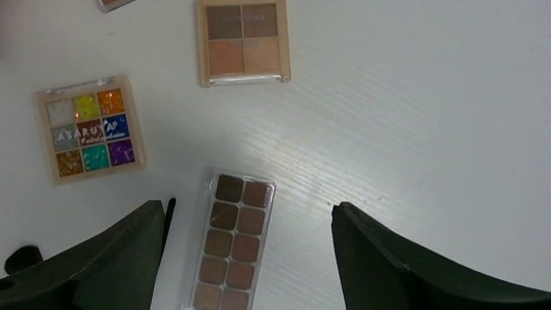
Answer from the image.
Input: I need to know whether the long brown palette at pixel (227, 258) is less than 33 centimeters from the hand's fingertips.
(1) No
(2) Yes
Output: 2
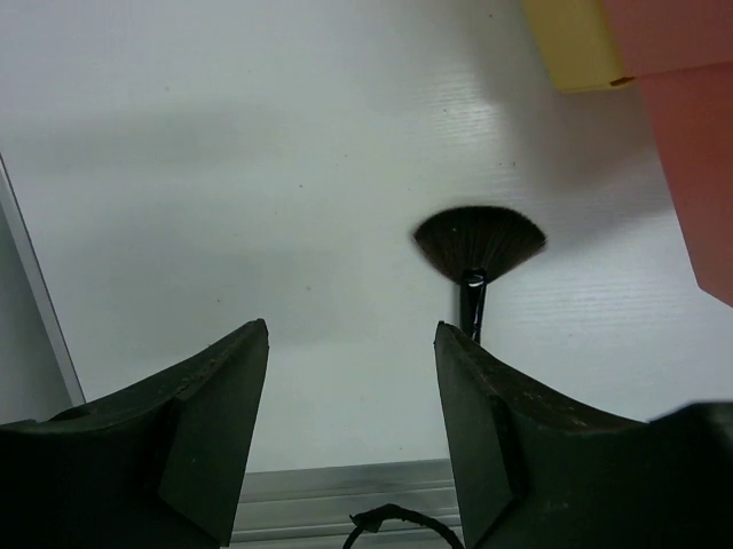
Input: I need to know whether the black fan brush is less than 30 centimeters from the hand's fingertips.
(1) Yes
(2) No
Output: 1
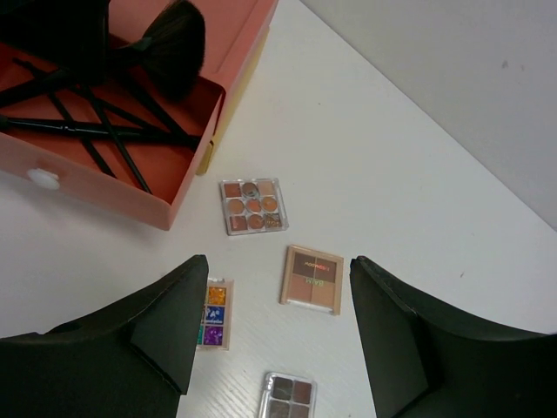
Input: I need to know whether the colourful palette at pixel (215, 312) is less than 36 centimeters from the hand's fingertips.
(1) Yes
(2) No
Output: 1
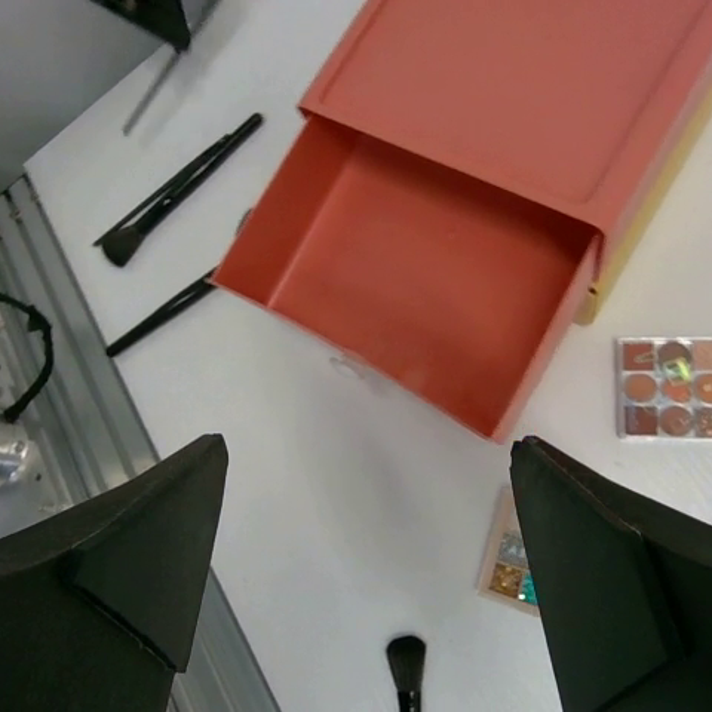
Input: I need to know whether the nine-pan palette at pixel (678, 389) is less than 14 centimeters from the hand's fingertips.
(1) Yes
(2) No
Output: 2
